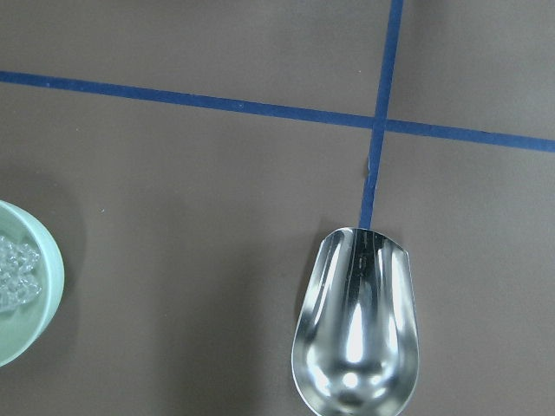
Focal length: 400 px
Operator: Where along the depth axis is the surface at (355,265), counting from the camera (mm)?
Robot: Roughly 324 millimeters from the viewpoint.
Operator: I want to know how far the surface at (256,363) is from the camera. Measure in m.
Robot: Roughly 0.346 meters from the viewpoint.
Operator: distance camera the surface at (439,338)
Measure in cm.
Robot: About 33.8 centimeters from the camera.
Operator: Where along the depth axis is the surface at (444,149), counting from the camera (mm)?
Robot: Looks like 335 millimeters.
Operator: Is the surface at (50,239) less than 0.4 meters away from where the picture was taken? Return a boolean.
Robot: True
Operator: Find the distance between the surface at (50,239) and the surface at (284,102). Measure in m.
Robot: Just about 0.229 meters.
